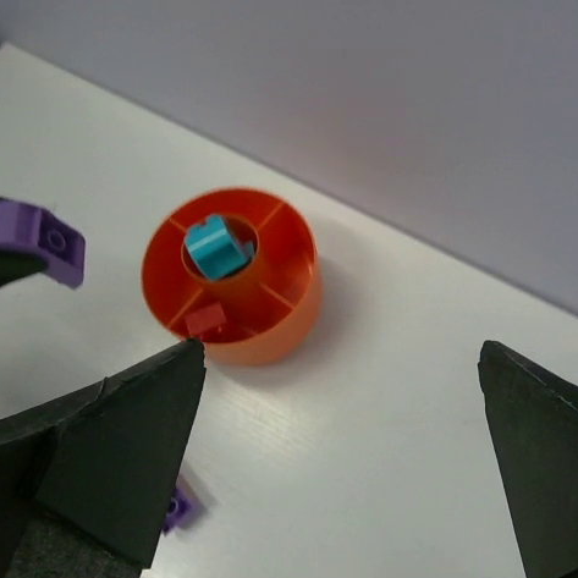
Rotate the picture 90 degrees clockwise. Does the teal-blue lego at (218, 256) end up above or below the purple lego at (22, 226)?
Below.

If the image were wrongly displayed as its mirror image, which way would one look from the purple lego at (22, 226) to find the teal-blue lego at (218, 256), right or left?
Left.

